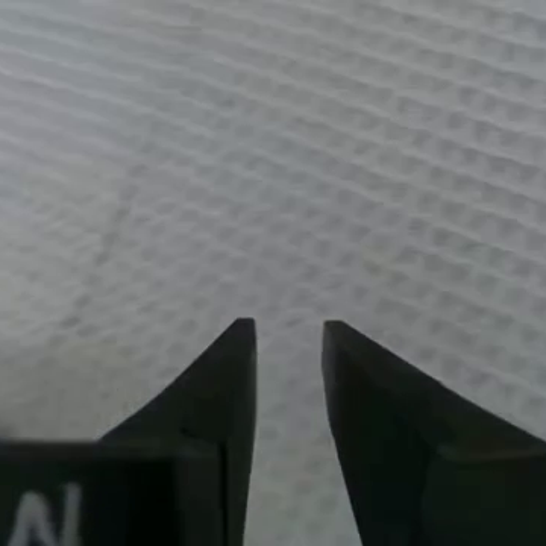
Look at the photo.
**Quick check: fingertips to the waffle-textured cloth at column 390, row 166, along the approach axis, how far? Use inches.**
1.2

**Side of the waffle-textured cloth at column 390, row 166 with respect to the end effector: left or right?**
right

